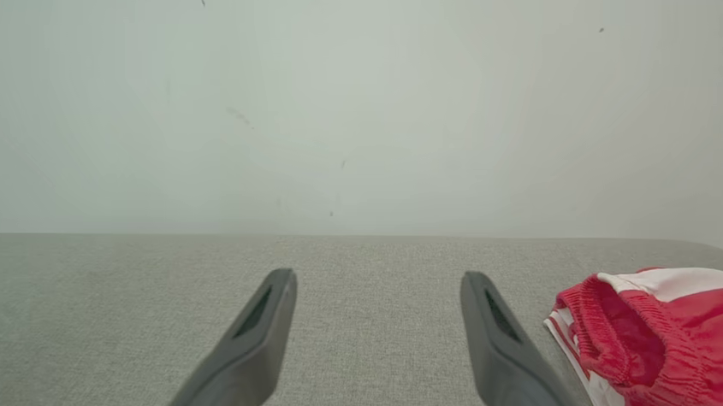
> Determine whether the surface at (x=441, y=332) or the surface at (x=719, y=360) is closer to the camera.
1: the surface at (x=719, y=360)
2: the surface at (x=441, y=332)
1
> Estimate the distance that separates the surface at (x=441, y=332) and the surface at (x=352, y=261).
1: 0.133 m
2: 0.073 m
1
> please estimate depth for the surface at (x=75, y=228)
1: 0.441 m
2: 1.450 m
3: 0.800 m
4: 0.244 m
3
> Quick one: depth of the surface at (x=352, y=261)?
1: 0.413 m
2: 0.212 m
1
